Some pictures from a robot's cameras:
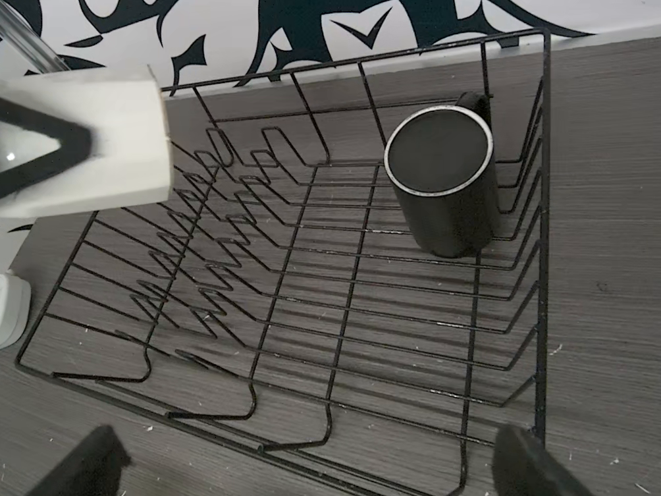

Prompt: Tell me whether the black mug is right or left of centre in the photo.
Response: right

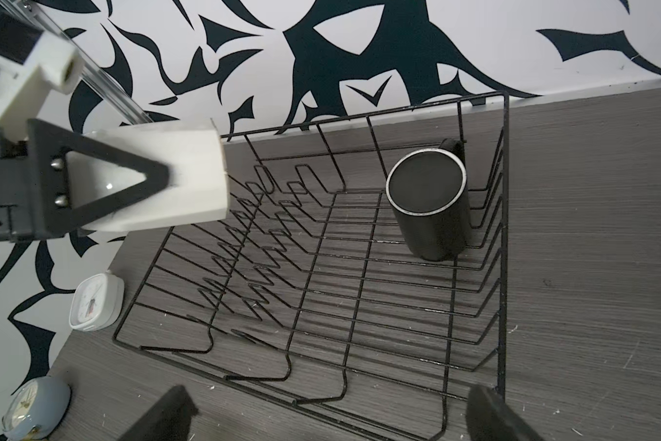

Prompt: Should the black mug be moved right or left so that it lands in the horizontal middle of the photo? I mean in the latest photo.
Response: left

